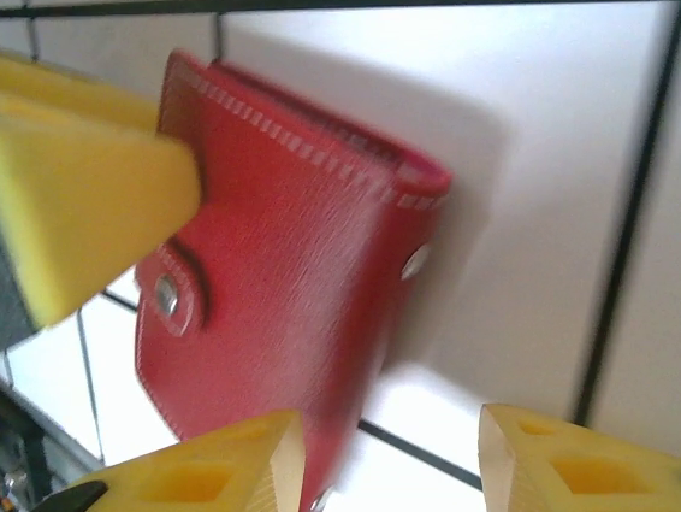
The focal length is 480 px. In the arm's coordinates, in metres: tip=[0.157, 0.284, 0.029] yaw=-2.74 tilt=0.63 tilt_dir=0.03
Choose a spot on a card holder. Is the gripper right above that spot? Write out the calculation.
Card holder: at (284, 288)
Where the gripper would land: (437, 390)
Gap right in the image ≈ -0.022 m
Gap up in the image ≈ 0.027 m
Image right, in the arm's axes = (cos(yaw), sin(yaw)) = (cos(-2.74), sin(-2.74)) = (-0.920, -0.391)
Image up, in the arm's axes = (-sin(yaw), cos(yaw)) = (0.391, -0.920)
Move = gap right × image right + gap up × image up = -0.022 × (-0.920, -0.391) + 0.027 × (0.391, -0.920) = (0.031, -0.016) m
New position = tip + move = (0.157, 0.284) + (0.031, -0.016) = (0.188, 0.268) m
Length of the move = √(0.031² + (-0.016)²) = 0.035 m
Lined up (within 0.02 m)? 0.035 ≥ 0.02, so no
